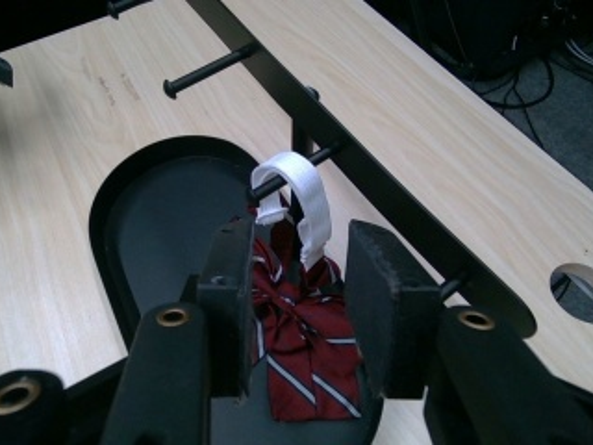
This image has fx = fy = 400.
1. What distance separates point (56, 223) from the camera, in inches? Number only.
13.5
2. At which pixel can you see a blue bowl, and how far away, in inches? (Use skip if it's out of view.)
skip
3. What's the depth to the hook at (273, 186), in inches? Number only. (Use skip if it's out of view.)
5.9
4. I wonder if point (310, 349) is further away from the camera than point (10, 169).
no
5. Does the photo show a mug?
no
